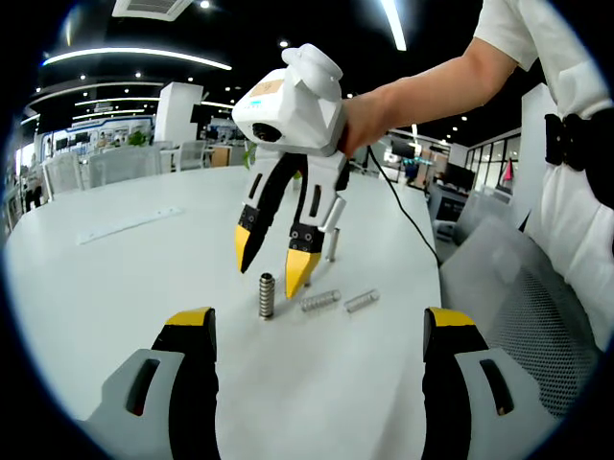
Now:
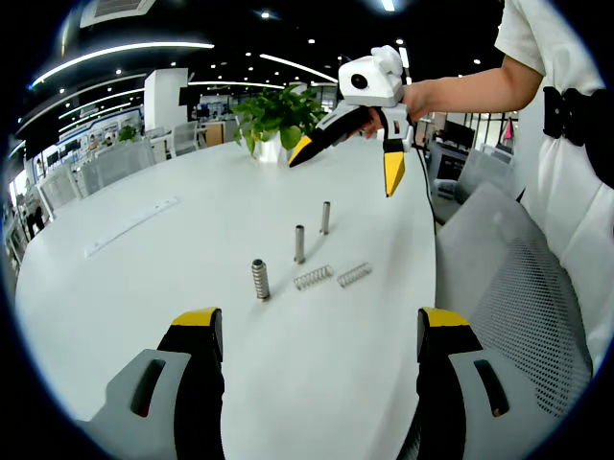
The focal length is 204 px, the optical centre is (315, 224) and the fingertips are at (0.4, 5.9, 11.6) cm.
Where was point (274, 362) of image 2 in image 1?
[276, 382]
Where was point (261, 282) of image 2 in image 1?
[267, 298]
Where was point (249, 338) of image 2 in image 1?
[250, 355]
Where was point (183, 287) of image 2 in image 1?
[179, 293]
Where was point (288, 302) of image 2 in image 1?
[292, 323]
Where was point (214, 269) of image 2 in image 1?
[214, 281]
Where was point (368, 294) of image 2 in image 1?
[373, 320]
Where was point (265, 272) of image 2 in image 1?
[273, 288]
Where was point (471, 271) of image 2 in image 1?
[476, 299]
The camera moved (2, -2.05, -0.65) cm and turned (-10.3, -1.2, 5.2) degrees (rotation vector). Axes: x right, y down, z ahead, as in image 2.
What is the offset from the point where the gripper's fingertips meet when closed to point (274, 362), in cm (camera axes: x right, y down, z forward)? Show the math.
Match in image 1: (276, 382)
Lens distortion: too large to triangulate
Depth ≈ 16.1 cm
Right of the camera ≈ -3.9 cm
Down from the camera ≈ 13.4 cm
Offset = (right, down, depth) − fingertips = (-3.9, 13.4, 16.1) − (0.4, 5.9, 11.6) = (-4.3, 7.5, 4.5) cm
Would closing now pinch that exact spot? no
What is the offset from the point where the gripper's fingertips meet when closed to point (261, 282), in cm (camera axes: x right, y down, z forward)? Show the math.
Match in image 1: (267, 298)
Lens distortion: too large to triangulate
Depth ≈ 20.9 cm
Right of the camera ≈ -5.8 cm
Down from the camera ≈ 6.3 cm
Offset = (right, down, depth) − fingertips = (-5.8, 6.3, 20.9) − (0.4, 5.9, 11.6) = (-6.2, 0.4, 9.3) cm
Would closing now pinch that exact spot? no
